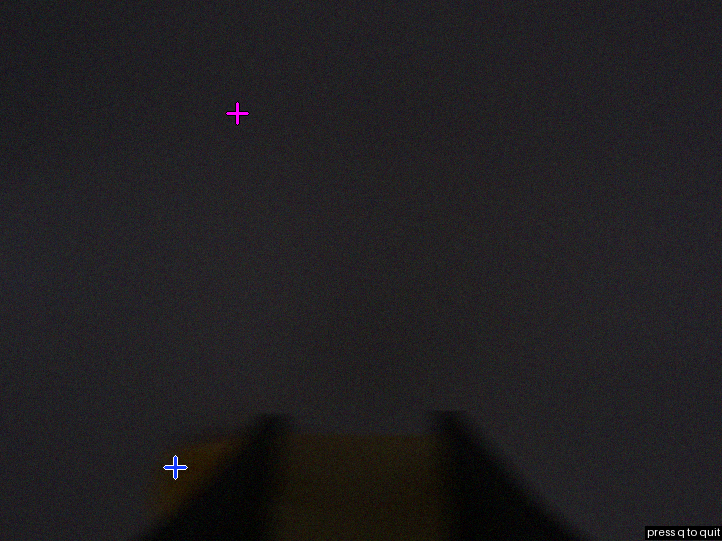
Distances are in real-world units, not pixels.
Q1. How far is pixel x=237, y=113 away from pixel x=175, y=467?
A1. roughly 16.8 cm

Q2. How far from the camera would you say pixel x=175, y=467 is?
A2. roughly 19.0 cm

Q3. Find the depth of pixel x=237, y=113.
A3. roughly 22.1 cm

